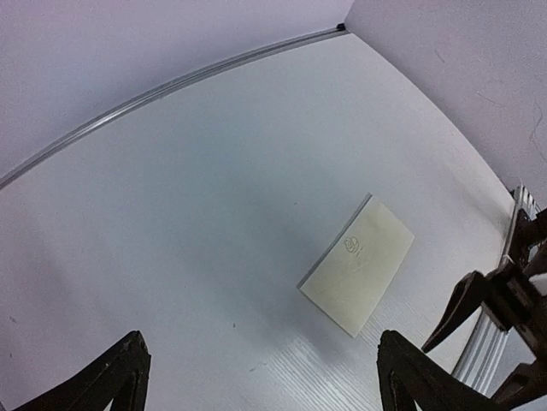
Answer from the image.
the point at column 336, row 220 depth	44.9 cm
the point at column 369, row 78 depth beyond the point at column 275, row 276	27.7 cm
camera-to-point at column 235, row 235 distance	39.9 cm
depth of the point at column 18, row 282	28.8 cm
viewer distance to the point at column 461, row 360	38.0 cm
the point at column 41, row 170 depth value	36.6 cm
